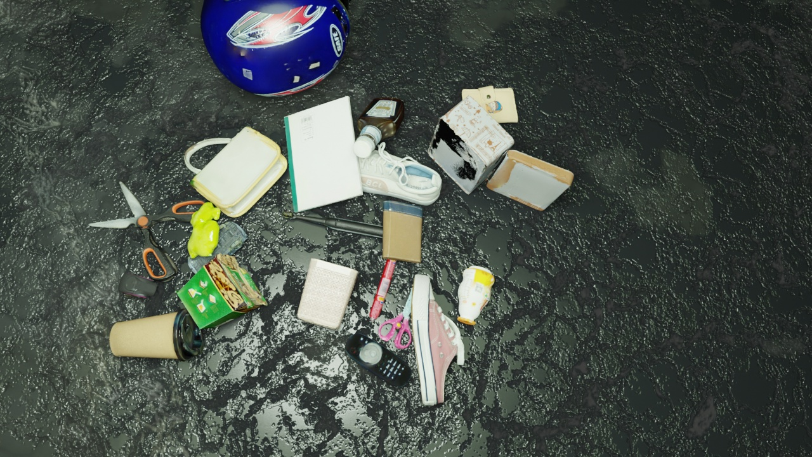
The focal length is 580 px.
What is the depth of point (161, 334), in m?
0.988
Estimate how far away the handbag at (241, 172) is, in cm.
114.5
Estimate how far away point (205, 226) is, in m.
1.063
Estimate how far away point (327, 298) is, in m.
1.036
